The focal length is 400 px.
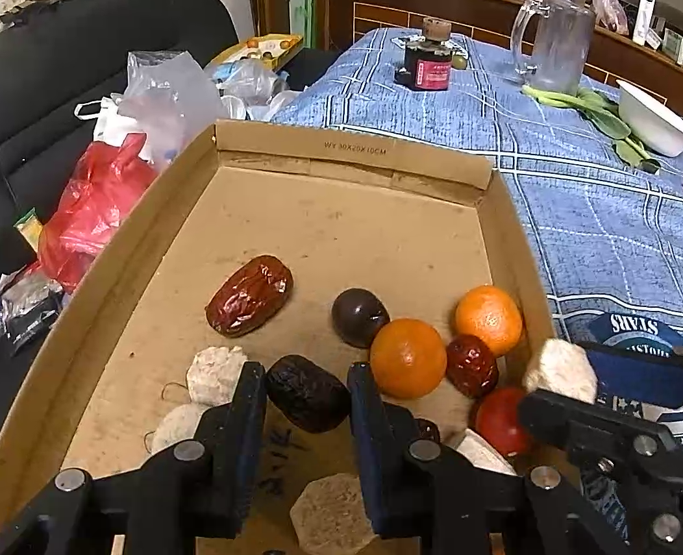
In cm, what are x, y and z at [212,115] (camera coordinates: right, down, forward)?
(-22.9, -29.5, 65.3)

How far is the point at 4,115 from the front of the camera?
56.4 cm

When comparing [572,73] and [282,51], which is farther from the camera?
[282,51]

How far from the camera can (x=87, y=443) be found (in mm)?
131

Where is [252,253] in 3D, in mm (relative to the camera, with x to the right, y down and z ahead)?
(-49, -13, 218)

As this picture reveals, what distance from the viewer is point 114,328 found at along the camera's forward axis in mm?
166

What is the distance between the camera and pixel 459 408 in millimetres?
168

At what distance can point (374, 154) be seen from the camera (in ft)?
0.860

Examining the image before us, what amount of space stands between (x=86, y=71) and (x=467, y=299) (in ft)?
3.224

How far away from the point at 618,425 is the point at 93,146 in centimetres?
64.7

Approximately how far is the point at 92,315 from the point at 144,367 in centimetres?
3.3

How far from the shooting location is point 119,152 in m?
0.533

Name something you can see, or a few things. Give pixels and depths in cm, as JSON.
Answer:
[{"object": "small date", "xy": [472, 366], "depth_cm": 16.4}, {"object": "counter", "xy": [633, 235], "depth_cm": 27.5}, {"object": "dark date", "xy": [309, 402], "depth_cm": 11.2}]

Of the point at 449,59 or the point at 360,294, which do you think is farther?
the point at 449,59

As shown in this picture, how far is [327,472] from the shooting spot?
0.464 feet

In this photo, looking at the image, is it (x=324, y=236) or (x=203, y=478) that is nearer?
(x=203, y=478)

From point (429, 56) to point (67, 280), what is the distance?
1.921 ft

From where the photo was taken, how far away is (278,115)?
34.9 cm
